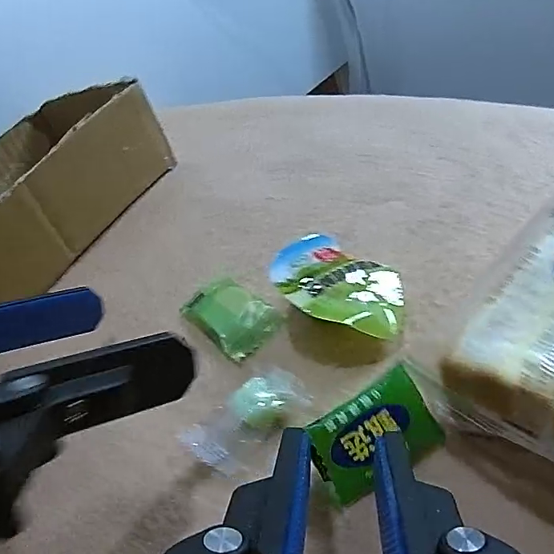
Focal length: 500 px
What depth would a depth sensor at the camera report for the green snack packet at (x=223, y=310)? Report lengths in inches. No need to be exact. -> 7 inches
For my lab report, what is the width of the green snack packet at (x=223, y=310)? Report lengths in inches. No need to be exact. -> 1 inch
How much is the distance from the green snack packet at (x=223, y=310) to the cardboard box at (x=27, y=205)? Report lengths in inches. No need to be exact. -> 5 inches
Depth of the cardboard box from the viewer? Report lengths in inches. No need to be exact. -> 9 inches
